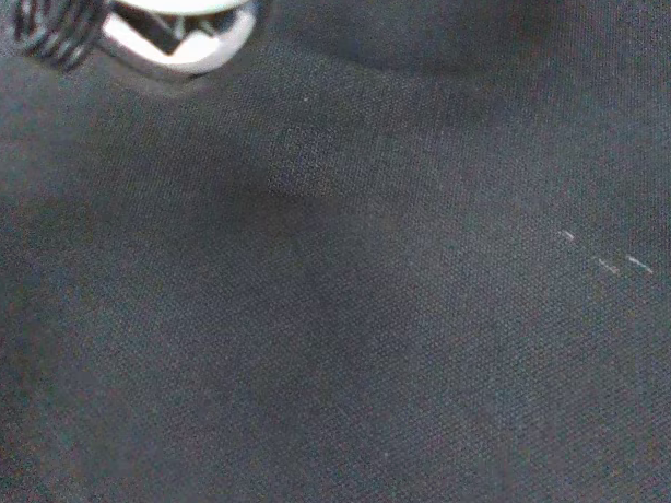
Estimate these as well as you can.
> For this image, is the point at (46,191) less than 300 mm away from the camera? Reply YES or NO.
YES.
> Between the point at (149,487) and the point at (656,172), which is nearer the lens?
The point at (149,487).
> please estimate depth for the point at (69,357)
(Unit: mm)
Approximately 129 mm.
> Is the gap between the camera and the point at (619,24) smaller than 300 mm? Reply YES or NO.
YES.
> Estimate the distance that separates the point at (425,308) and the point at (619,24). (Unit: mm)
Approximately 86 mm.
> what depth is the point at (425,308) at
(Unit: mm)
Approximately 132 mm.
